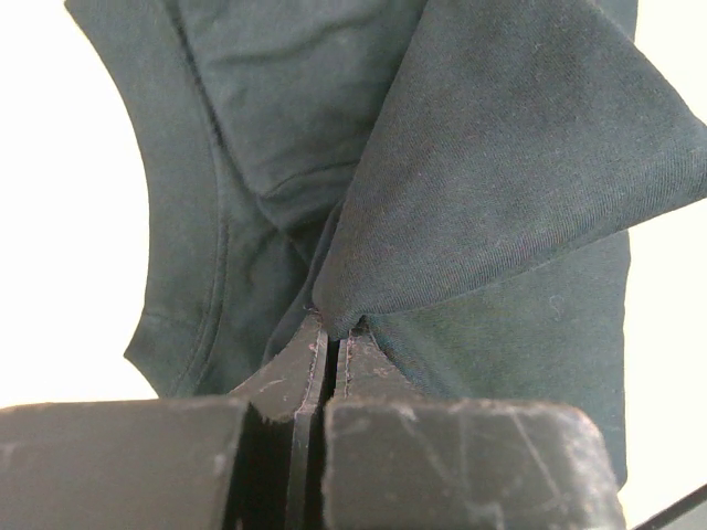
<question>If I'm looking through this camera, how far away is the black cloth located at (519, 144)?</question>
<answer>around 13.8 cm</answer>
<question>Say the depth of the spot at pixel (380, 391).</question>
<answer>around 7.9 cm</answer>
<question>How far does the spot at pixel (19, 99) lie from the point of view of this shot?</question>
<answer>around 15.2 cm</answer>
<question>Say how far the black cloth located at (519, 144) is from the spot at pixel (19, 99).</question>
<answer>around 17.4 cm</answer>
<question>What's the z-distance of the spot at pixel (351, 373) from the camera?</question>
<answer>around 8.9 cm</answer>
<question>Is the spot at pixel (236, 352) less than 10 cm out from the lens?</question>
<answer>no</answer>
